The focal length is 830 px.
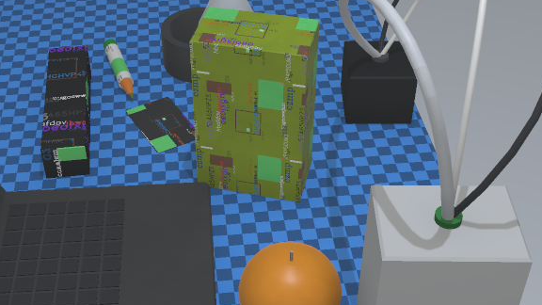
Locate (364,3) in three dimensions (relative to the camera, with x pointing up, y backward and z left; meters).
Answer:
(0.200, -1.122, -0.125)

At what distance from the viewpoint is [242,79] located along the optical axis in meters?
0.744

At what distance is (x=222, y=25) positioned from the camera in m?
0.749

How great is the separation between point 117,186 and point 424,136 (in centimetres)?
33.3

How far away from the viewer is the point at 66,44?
103.9 centimetres

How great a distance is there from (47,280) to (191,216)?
5.80 inches

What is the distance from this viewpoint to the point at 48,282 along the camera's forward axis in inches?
28.48

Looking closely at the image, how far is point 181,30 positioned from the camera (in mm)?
1017

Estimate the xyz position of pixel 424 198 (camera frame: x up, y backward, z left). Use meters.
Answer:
(-0.032, -0.602, -0.109)

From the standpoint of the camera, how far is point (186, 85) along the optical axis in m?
0.974

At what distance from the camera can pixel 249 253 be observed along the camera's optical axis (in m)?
0.772

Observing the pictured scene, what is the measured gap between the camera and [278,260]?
26.10 inches
